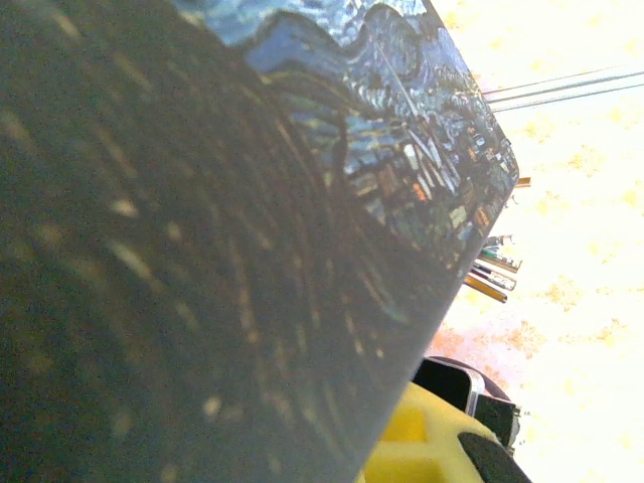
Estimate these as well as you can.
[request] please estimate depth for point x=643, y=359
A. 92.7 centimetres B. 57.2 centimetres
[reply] B.
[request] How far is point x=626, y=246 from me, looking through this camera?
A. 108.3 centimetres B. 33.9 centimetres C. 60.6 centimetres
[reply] C.
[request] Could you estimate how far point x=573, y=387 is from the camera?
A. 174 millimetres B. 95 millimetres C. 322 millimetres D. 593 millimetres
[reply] D.
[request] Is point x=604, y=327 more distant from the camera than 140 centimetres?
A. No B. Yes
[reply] A.
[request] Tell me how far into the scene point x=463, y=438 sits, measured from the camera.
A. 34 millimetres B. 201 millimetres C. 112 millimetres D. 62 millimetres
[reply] D.
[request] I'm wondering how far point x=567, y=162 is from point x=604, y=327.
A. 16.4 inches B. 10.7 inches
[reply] B.
